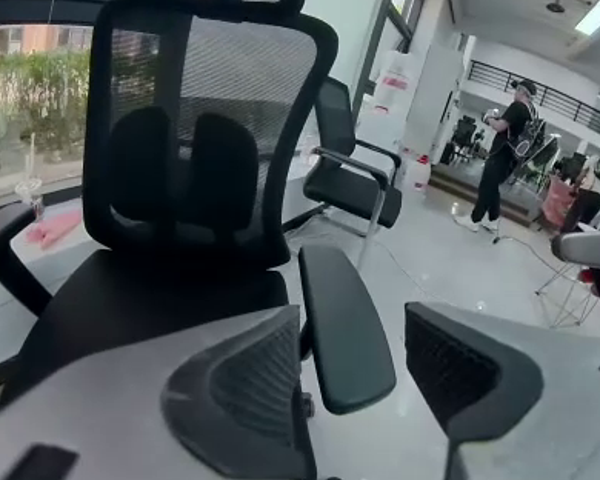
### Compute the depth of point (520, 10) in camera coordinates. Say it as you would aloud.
One hundred nineteen centimetres

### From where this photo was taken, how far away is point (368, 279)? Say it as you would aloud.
One hundred thirty-five centimetres

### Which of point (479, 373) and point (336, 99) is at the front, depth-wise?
Point (479, 373)

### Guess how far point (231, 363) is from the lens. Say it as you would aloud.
Eight centimetres

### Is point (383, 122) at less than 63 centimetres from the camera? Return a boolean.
False

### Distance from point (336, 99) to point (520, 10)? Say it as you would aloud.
Three hundred thirty-three centimetres

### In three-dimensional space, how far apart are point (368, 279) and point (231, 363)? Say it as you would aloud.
One hundred thirty-five centimetres

